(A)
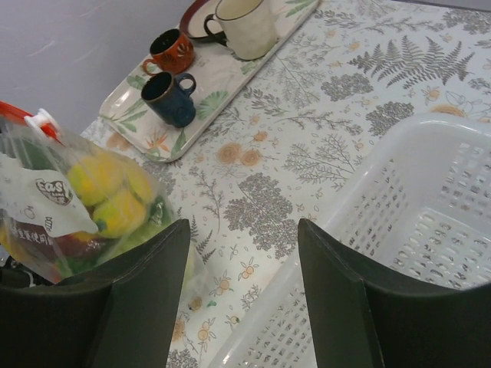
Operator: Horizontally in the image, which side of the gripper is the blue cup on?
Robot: left
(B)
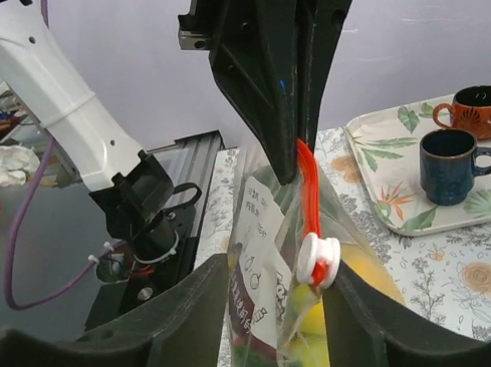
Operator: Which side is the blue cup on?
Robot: right
